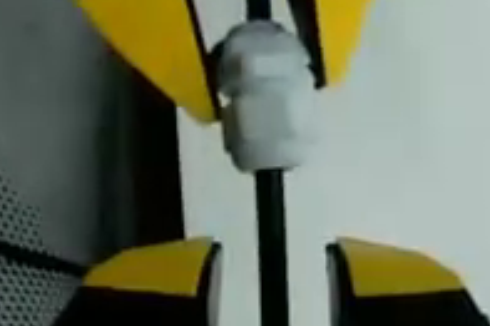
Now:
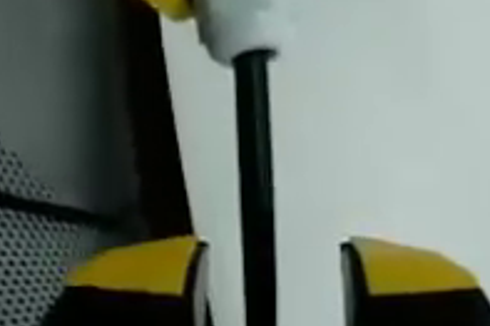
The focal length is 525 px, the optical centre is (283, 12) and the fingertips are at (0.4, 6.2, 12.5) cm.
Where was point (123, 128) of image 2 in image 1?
[123, 178]
